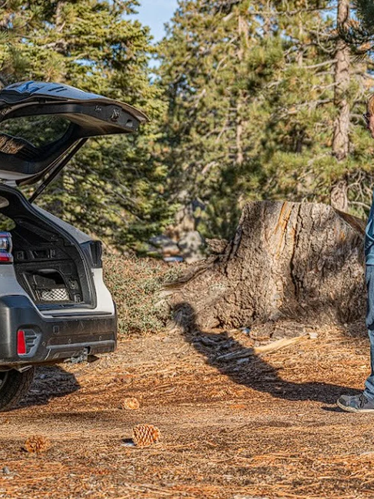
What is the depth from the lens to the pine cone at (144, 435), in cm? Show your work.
Opposite edges: (131, 435), (161, 435)
True span across the line of sight: about 16.2 cm
Span in pixels = 161 - 131 = 30 px
Focal length: about 850 px
Depth = focal length * true span / span in pixels = 850 * 16.2 / 30 = 459.0 cm
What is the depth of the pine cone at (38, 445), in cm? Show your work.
Opposite edges: (23, 444), (50, 444)
True span across the line of sight: about 14.2 cm
Span in pixels = 50 - 23 = 27 px
Depth = focal length * true span / span in pixels = 850 * 14.2 / 27 = 447.0 cm
